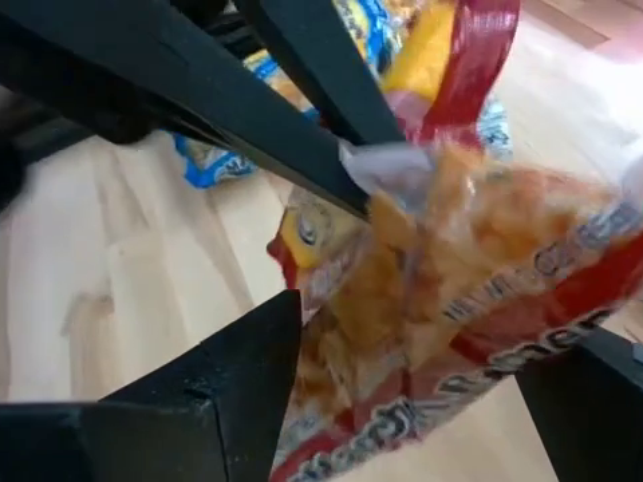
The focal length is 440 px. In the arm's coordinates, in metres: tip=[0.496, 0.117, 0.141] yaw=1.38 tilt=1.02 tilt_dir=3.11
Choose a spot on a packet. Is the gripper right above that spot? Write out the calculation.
Packet: at (481, 280)
Where the gripper would land: (412, 314)
Error right in the picture ≈ 0.016 m
Error up in the picture ≈ -0.015 m, ignoring height (the point only appears above the landing spot because of the viewpoint)
Picture right, in the arm's axes = (cos(yaw), sin(yaw)) = (cos(1.38), sin(1.38)) = (0.190, 0.982)
Picture up, in the arm's axes = (-sin(yaw), cos(yaw)) = (-0.982, 0.190)
Move = error right × picture right + error up × picture up = 0.016 × (0.190, 0.982) + (-0.015) × (-0.982, 0.190) = (0.018, 0.013) m
Goal = tip + move = (0.496, 0.117) + (0.018, 0.013) = (0.514, 0.130) m
Distance to move = √(0.018² + 0.013²) = 0.022 m
Lined up (within 0.02 m)? 0.022 ≥ 0.02, so no
